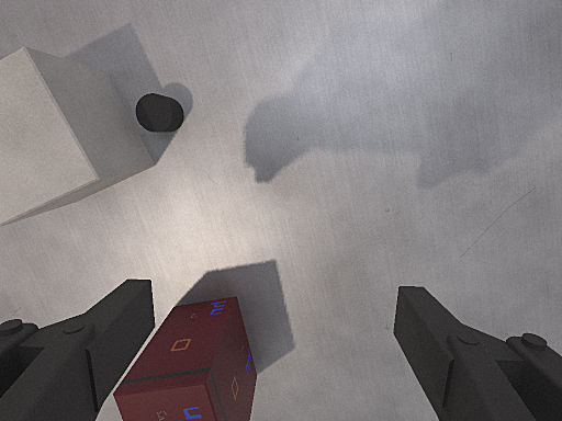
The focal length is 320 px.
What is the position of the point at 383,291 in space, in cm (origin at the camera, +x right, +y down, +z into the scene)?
(6.5, 5.1, 20.3)

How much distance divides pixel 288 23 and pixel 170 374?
0.599ft

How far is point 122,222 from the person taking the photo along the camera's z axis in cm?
20.1

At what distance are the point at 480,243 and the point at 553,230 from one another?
0.136 feet

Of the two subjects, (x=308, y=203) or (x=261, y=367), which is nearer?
(x=308, y=203)

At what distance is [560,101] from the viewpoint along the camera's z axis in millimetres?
172

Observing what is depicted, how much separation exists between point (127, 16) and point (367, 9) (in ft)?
0.414

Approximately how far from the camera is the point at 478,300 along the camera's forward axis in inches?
7.95

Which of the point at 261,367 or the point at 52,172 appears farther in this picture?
the point at 261,367

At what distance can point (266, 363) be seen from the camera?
0.221m

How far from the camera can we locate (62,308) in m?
0.218

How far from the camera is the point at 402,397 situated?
0.222 meters

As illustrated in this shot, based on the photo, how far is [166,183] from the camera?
19.3 cm

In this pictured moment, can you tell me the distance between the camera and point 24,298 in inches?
8.56

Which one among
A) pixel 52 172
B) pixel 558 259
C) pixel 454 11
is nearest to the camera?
pixel 52 172

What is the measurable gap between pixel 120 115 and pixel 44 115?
4.6cm

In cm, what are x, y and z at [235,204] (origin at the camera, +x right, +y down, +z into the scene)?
(-2.7, -0.4, 19.5)

